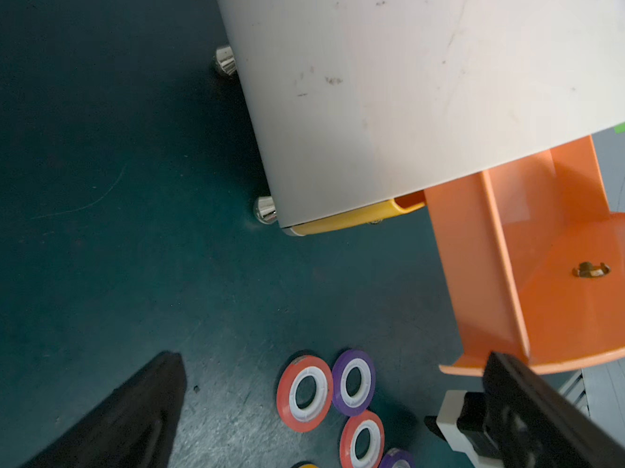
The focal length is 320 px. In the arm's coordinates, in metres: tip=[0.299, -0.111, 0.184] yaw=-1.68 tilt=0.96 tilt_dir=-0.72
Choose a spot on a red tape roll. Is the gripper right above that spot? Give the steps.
Red tape roll: pixel (301, 418)
Going straight down, the gripper lands at: (184, 323)
Error right in the image ≈ 0.100 m
Error up in the image ≈ -0.077 m
Image right, in the arm's axes = (cos(yaw), sin(yaw)) = (cos(-1.68), sin(-1.68)) = (-0.109, -0.994)
Image up, in the arm's axes = (-sin(yaw), cos(yaw)) = (0.994, -0.109)
Move = error right · image right + error up · image up = 0.100 · (-0.109, -0.994) + (-0.077) · (0.994, -0.109) = (-0.087, -0.091) m
Goal = tip + move = (0.299, -0.111) + (-0.087, -0.091) = (0.212, -0.202) m
Length of the move = √((-0.087)² + (-0.091)²) = 0.126 m
Lined up (within 0.02 m)? 0.126 ≥ 0.02, so no
